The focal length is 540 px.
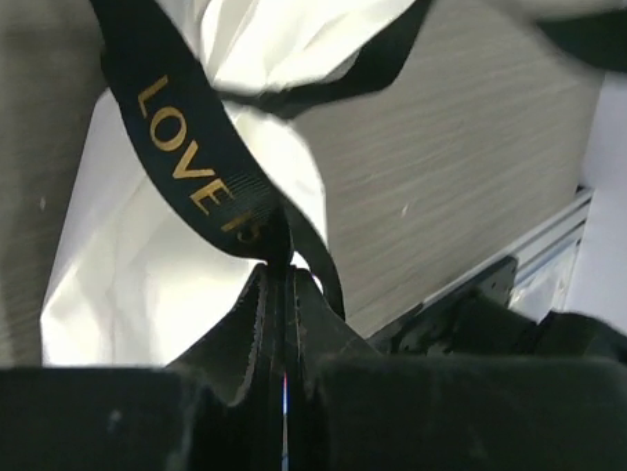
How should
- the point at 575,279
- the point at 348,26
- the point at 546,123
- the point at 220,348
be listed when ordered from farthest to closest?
the point at 575,279 → the point at 546,123 → the point at 348,26 → the point at 220,348

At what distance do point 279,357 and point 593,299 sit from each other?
2.457 feet

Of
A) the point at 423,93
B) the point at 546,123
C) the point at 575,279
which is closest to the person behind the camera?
the point at 423,93

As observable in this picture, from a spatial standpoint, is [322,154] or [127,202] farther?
[322,154]

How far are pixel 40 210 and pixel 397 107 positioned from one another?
22.1 centimetres

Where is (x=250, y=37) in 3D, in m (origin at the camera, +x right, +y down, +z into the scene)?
(-0.021, -0.067, 0.179)

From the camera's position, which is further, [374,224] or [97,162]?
[374,224]

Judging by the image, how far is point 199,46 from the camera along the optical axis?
169mm

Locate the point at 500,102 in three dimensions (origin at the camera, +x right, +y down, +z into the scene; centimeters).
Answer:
(15.0, -10.7, 43.6)

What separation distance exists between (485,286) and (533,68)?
199 mm

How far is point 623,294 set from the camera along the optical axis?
70.1 centimetres

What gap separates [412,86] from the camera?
34.3cm

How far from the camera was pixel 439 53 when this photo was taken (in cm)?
35.3

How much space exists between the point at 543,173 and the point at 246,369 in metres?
0.539

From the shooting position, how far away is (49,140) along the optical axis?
7.66 inches

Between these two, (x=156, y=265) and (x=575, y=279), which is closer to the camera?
(x=156, y=265)

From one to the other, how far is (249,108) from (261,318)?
4.60 inches

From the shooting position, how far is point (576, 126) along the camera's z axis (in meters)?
0.576

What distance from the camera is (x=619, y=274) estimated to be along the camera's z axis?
69.6 cm

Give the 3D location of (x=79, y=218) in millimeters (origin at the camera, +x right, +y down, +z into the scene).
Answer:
(-80, -6, 183)

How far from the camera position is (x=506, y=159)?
478mm

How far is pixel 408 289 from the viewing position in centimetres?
43.2

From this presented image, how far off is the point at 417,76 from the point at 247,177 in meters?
0.236
